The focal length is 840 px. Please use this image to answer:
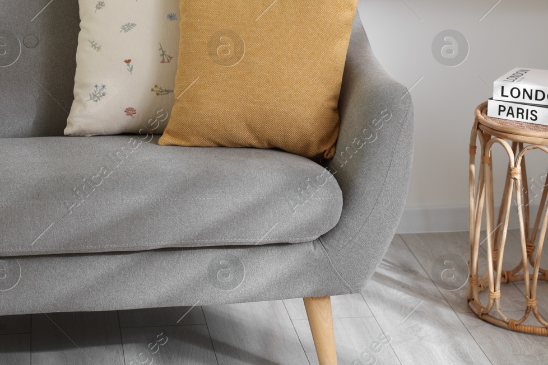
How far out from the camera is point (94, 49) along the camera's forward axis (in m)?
2.02

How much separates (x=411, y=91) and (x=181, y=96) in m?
0.98

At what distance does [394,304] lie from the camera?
2198 mm

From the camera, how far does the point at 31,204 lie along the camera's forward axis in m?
1.64

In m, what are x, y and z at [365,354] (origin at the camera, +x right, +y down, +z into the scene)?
(0.21, 0.40, 1.95)

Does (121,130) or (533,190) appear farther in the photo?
(533,190)

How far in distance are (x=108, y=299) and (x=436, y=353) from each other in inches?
30.0

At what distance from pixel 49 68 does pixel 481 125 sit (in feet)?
3.58

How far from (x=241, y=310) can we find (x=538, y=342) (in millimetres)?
748

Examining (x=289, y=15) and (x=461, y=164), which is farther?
(x=461, y=164)

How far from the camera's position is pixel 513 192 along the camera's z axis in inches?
101

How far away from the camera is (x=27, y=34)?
7.07ft

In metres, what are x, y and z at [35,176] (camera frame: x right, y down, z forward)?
(-0.47, -0.01, 1.68)

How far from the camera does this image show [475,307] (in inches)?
83.7

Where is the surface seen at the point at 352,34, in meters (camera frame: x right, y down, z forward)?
(0.20, -0.38, 2.12)

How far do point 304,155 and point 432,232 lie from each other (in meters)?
0.98

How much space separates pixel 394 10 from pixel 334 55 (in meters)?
0.78

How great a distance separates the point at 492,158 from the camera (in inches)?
108

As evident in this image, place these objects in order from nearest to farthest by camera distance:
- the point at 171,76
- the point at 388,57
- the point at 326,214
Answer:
1. the point at 326,214
2. the point at 171,76
3. the point at 388,57

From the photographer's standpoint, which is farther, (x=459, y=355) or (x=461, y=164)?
(x=461, y=164)

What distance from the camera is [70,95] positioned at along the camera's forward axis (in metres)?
2.15

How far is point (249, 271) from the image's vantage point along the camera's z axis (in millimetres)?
1731

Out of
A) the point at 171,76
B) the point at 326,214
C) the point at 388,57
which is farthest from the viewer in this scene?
the point at 388,57
